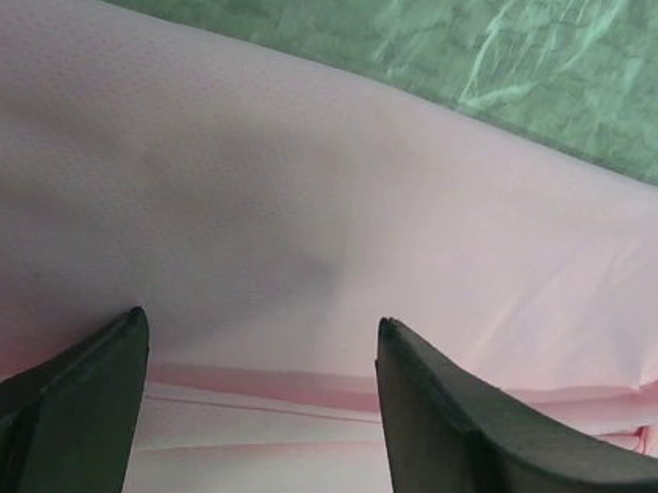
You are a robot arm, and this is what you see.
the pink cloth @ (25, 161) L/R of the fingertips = Left
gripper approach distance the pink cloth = 1.1 centimeters
